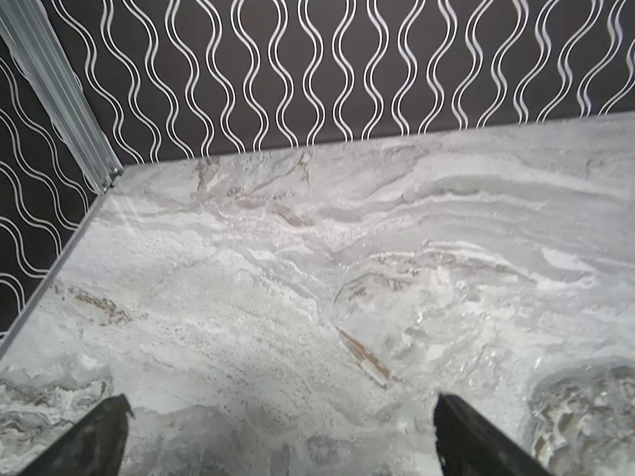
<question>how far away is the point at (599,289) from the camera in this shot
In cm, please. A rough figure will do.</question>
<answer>26 centimeters</answer>
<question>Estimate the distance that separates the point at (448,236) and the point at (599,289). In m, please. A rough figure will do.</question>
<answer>0.11 meters</answer>
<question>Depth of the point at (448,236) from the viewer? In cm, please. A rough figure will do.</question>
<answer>31 centimeters</answer>
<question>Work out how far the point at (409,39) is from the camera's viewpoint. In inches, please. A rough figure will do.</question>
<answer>16 inches</answer>
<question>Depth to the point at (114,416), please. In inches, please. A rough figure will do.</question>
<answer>3 inches</answer>
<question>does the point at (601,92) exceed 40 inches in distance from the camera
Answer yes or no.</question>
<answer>no</answer>
